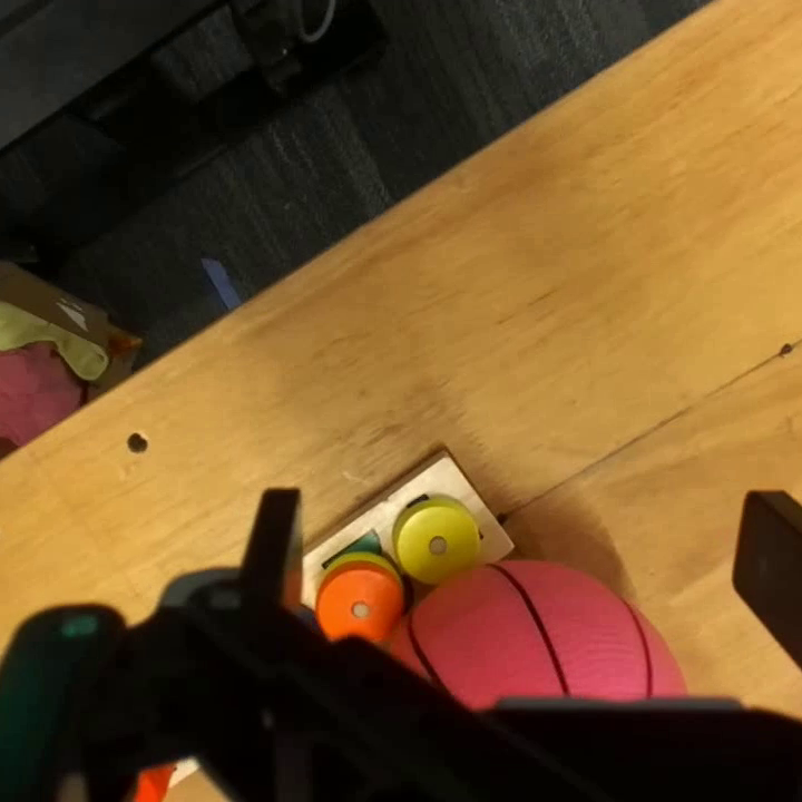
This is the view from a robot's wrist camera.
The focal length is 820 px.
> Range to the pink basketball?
29.0 cm.
